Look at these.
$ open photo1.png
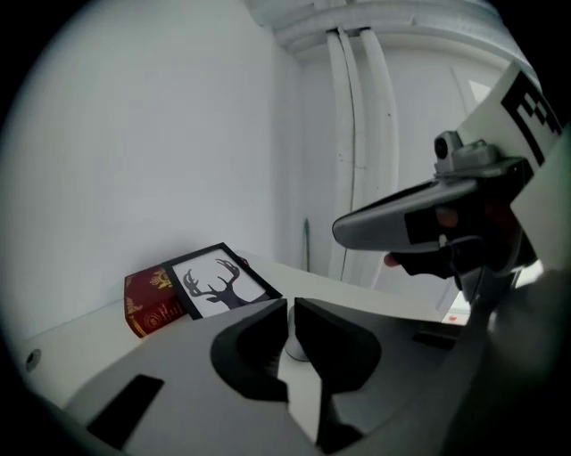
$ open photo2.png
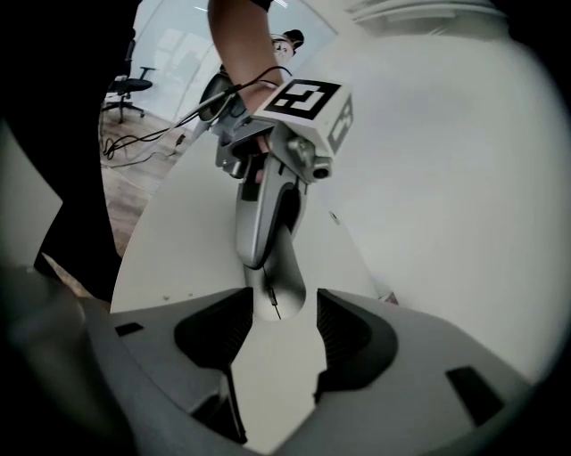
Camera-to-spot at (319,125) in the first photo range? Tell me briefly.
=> Somewhere near 702 mm.
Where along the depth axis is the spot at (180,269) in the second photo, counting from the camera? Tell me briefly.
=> About 134 mm.
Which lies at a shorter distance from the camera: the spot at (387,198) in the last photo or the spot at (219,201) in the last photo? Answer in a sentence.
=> That's the spot at (219,201) in the last photo.
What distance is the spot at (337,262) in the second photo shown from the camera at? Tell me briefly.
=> About 324 mm from the camera.
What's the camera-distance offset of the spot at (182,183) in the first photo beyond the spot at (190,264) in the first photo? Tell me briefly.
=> About 63 mm further away.
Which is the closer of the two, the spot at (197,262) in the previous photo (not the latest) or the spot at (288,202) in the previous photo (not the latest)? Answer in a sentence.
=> The spot at (197,262) in the previous photo (not the latest) is nearer the lens.
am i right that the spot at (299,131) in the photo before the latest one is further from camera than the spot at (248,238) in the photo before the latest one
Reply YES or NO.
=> YES
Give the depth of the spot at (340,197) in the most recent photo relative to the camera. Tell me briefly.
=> Approximately 610 mm.
